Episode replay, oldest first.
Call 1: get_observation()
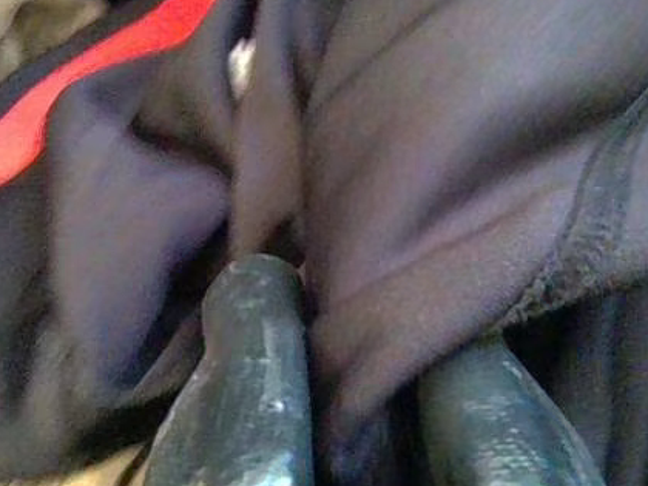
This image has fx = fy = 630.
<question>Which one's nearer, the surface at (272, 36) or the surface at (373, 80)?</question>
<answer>The surface at (373, 80)</answer>
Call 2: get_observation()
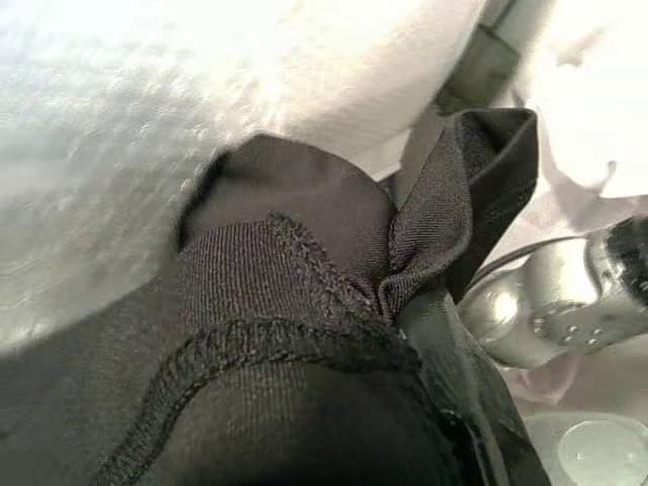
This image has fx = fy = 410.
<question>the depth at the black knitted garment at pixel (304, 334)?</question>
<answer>0.063m</answer>
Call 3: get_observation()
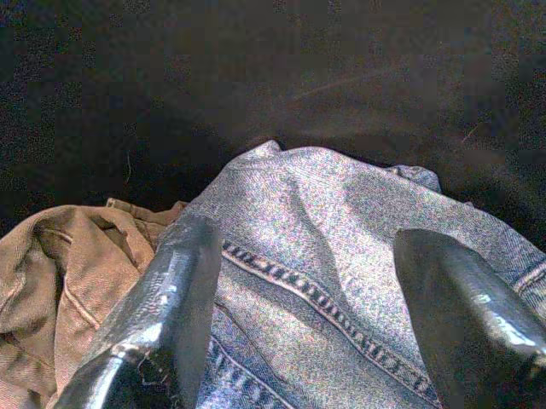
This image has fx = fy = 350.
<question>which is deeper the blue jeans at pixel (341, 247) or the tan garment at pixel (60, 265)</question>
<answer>The blue jeans</answer>
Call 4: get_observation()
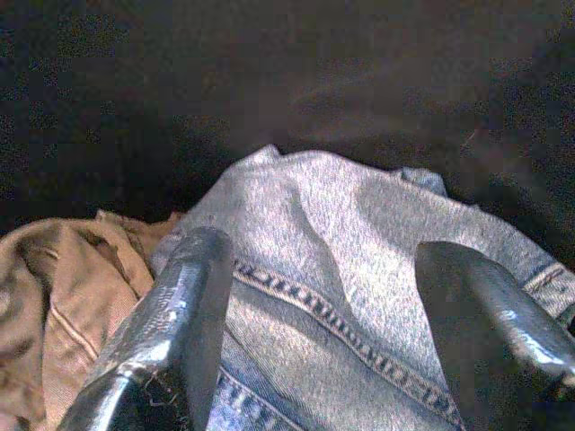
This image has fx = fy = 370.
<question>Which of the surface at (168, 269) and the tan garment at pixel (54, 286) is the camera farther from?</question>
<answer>The tan garment at pixel (54, 286)</answer>
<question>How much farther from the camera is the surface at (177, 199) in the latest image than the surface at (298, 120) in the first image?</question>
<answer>0.154m</answer>
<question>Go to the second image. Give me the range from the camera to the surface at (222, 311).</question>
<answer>0.064m</answer>
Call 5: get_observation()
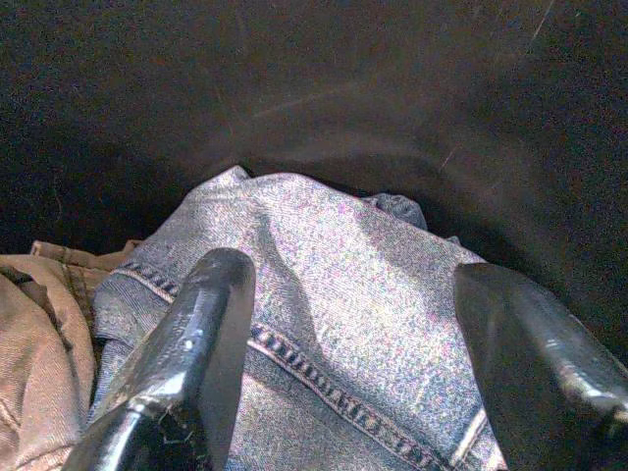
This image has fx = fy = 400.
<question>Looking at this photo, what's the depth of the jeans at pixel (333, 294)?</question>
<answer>0.211m</answer>
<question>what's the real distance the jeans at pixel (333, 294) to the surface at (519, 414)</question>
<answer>0.144m</answer>
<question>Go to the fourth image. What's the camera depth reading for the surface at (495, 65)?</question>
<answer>0.153m</answer>
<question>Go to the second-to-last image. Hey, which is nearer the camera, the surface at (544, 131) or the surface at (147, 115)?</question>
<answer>The surface at (544, 131)</answer>
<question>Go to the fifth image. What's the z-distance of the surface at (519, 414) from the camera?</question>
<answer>0.070m</answer>
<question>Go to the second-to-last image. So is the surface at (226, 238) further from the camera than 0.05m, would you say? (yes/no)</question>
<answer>Yes</answer>
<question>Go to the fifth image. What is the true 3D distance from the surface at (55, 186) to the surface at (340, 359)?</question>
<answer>0.173m</answer>
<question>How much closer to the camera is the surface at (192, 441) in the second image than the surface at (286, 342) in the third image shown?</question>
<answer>0.107m</answer>
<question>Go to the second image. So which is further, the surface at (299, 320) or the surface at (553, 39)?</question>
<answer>The surface at (553, 39)</answer>
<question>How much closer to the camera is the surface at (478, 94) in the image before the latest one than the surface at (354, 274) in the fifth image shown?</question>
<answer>0.037m</answer>
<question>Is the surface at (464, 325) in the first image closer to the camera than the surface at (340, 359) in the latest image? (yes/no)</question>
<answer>Yes</answer>
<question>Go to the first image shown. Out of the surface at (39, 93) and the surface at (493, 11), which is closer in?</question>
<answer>The surface at (493, 11)</answer>
